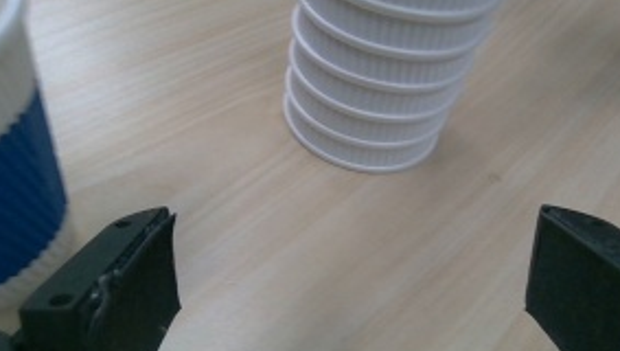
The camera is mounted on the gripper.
Prompt: Give me the depth of the point at x=270, y=233. Use m.
Response: 0.188 m.

Prompt: At what distance from the camera does the point at x=526, y=167 appear, in m?
Response: 0.236 m.

Prompt: I want to know how far the point at x=274, y=227 is from the camera. Use m.
Response: 0.191 m.

Prompt: How far is the point at x=270, y=233 away from the point at x=274, y=227, in m?
Response: 0.004 m.

Prompt: the point at x=75, y=51 vs the point at x=502, y=3, which is further away
Response: The point at x=502, y=3.

